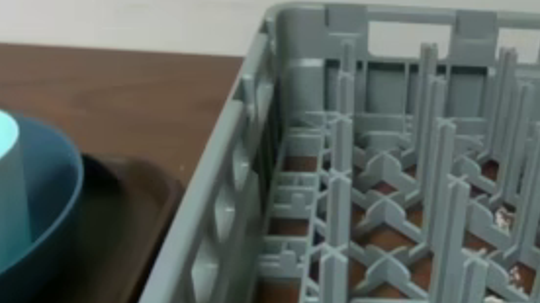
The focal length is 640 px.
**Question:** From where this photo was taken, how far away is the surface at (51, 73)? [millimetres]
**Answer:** 604 millimetres.

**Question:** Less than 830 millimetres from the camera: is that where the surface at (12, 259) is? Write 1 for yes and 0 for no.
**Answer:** 1

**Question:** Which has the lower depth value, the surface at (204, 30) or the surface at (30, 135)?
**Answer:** The surface at (30, 135).

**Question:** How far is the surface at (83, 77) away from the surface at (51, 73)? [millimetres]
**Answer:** 30 millimetres.

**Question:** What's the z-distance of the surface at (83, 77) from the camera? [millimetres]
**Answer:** 595 millimetres.

